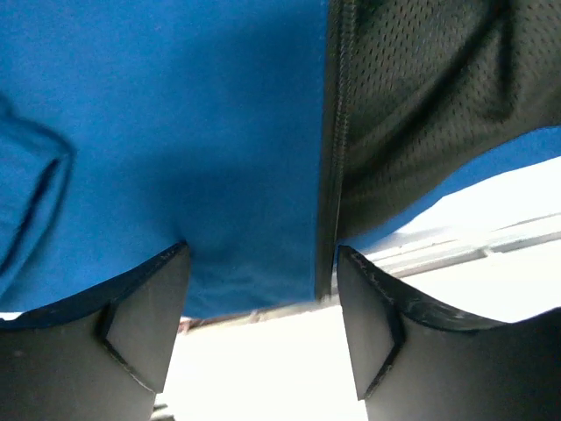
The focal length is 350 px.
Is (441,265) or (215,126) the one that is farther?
(441,265)

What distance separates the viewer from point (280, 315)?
0.227 m

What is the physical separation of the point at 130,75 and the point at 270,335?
18.3cm

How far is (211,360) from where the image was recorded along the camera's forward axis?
9.87 inches

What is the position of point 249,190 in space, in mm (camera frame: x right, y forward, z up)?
(-11, 151, 10)

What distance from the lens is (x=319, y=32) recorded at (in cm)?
11.7

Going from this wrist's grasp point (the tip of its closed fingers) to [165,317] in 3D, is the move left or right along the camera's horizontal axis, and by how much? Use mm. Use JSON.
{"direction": "left", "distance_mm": 31}

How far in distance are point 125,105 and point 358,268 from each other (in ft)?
0.345

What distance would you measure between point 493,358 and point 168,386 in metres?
0.272

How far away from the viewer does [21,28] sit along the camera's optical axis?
11.7 centimetres

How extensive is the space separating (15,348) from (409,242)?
0.194 metres

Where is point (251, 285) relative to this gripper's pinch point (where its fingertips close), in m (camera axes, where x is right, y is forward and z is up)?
(-0.006, 0.029, -0.020)

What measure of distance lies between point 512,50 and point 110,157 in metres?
0.166

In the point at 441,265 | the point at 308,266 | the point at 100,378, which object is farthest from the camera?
the point at 441,265

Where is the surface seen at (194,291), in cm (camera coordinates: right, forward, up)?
(-4.1, 17.9, -4.0)

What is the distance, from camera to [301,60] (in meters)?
0.122

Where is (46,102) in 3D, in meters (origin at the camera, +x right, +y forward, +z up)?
(-0.088, 0.131, 0.043)

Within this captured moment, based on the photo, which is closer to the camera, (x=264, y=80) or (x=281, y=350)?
(x=264, y=80)

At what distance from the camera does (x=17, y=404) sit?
56 mm

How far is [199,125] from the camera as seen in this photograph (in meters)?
0.135

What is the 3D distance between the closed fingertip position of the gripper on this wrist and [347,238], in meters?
0.050

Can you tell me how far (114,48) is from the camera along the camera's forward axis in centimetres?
12.0

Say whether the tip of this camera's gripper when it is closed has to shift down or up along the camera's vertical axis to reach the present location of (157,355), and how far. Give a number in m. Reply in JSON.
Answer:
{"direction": "down", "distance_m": 0.028}

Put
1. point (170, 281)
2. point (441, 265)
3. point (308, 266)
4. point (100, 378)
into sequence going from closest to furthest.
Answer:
point (100, 378)
point (170, 281)
point (308, 266)
point (441, 265)

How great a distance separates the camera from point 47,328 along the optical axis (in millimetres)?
58

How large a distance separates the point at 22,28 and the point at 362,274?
0.141 meters

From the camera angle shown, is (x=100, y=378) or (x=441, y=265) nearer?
(x=100, y=378)
